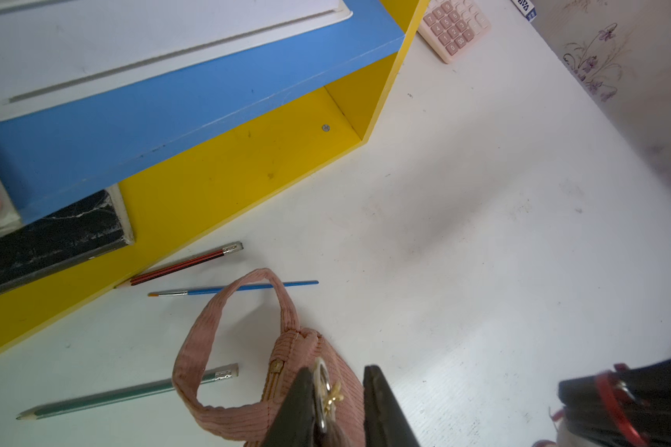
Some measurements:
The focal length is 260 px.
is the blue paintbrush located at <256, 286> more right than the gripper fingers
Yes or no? No.
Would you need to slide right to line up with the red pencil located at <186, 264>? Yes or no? No.
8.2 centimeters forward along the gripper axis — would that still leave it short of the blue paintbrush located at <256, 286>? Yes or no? Yes.
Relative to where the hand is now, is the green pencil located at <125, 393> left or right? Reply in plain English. I'd say left.
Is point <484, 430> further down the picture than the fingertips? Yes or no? Yes.
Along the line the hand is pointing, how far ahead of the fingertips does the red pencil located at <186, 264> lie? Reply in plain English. 15.4 centimeters from the fingertips.
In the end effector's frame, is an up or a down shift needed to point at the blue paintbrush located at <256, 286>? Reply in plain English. Shift down.
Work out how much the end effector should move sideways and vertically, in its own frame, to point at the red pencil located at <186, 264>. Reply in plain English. It's 15.2 centimeters to the left and 5.7 centimeters down in the gripper's frame.
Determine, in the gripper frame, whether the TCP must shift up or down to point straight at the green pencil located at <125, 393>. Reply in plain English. Go down.
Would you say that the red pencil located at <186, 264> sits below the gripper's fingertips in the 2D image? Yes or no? No.
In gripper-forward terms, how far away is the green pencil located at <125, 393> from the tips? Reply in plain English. 8.1 centimeters along the approach axis.
